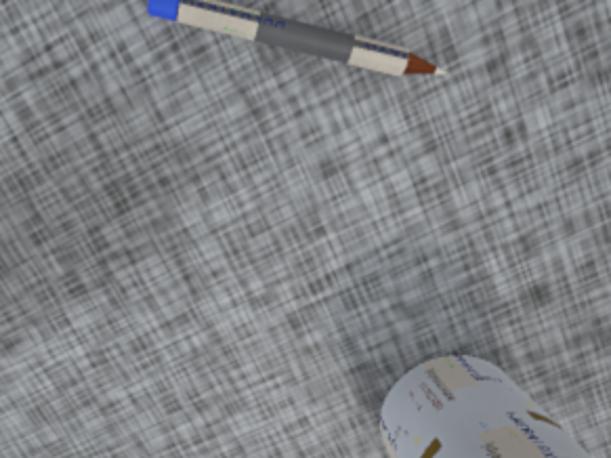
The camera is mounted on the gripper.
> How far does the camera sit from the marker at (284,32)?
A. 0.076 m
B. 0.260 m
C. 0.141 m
B
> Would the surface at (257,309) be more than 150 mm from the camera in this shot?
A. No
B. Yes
B
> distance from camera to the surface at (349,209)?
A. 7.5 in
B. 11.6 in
B
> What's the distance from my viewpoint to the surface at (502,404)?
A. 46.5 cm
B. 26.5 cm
B
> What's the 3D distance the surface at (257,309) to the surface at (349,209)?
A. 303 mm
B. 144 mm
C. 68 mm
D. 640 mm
C
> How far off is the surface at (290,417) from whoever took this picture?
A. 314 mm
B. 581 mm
A
